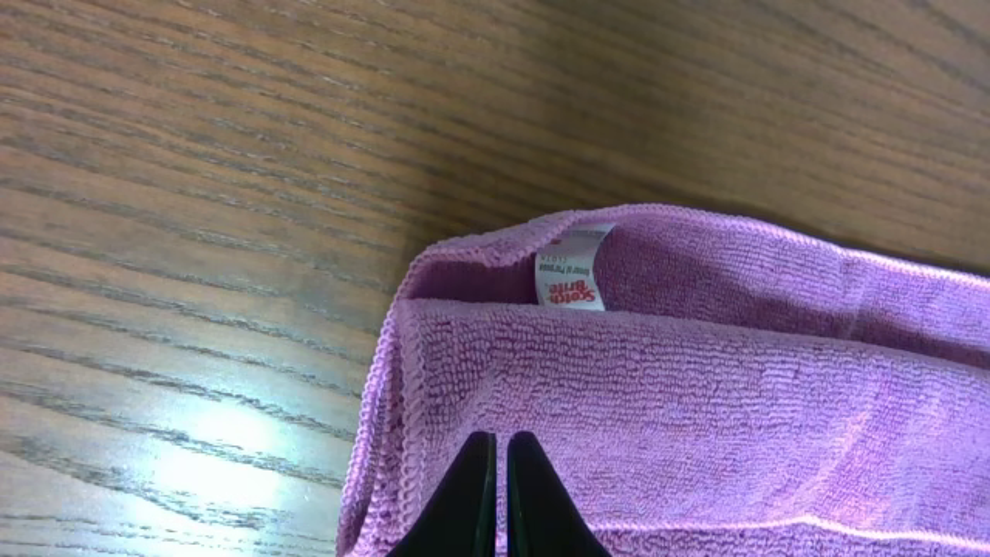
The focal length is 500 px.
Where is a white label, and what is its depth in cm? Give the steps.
Location: (565, 260)
Opposite edges: (535, 259), (592, 265)
Apparent size = √((592 − 535)² + (265 − 259)²) = 57 px
Real size ≈ 1.7 cm
Depth = focal length × real size / apparent size = 500 × 1.7 / 57 = 14.9 cm
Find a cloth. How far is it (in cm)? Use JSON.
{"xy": [754, 407], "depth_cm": 13.9}
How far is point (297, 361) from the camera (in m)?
0.145
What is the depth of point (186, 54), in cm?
13.3
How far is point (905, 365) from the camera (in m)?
0.162
